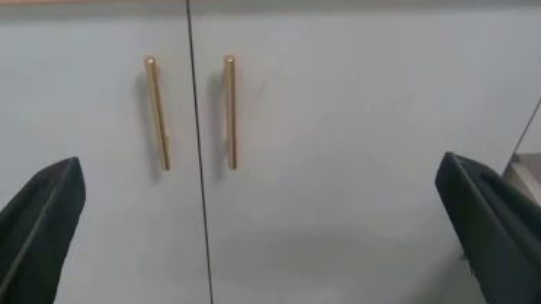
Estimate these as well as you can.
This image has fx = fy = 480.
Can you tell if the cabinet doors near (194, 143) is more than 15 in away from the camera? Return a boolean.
true
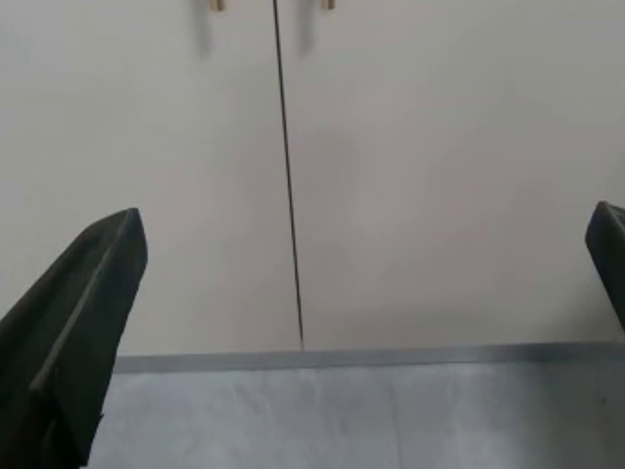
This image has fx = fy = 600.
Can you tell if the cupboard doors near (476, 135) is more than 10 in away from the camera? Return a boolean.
true
